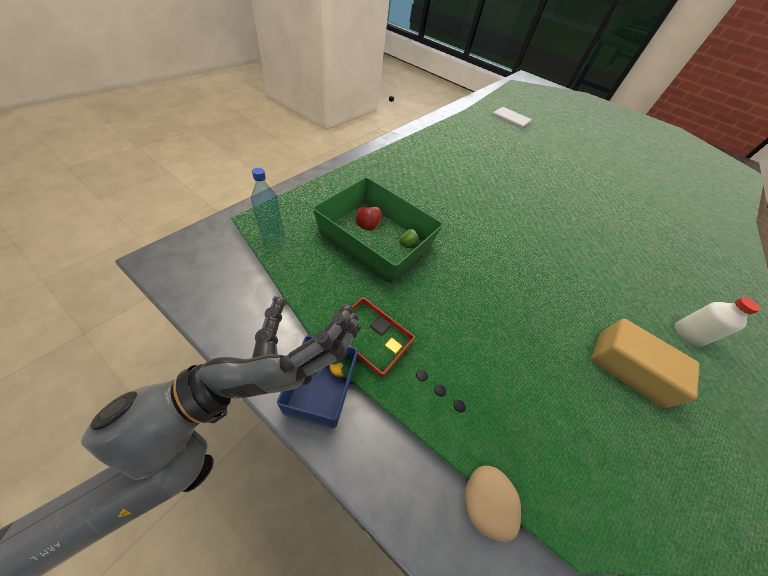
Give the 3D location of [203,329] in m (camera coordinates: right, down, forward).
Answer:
(-0.503, 0.116, 0.818)

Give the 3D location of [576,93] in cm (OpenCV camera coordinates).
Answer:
(158.9, -160.6, 242.4)

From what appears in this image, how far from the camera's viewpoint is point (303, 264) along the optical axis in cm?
96.1

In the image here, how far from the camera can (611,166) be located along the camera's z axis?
1.71 m

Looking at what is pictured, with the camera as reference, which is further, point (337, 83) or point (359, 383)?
point (337, 83)

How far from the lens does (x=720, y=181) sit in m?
1.79

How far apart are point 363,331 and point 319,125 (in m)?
2.96

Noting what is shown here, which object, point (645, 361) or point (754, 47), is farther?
point (754, 47)

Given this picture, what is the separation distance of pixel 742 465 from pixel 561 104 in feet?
7.82

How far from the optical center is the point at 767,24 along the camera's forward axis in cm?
257.0

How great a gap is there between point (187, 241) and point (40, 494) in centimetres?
116.2

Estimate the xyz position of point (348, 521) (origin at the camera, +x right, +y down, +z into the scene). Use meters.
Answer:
(-0.146, 0.960, 1.207)

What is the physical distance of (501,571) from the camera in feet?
1.97

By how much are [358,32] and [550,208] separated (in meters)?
2.59

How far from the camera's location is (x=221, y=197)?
225.1cm

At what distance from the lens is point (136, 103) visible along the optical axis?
9.444 ft

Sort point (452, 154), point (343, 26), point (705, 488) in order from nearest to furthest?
1. point (705, 488)
2. point (452, 154)
3. point (343, 26)

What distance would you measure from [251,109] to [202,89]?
66.8 cm

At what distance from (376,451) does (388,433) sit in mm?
49

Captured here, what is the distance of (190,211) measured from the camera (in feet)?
6.95

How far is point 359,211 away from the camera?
43.34 inches

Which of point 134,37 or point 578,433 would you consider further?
point 134,37

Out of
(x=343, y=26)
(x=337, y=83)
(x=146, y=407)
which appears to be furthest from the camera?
(x=337, y=83)
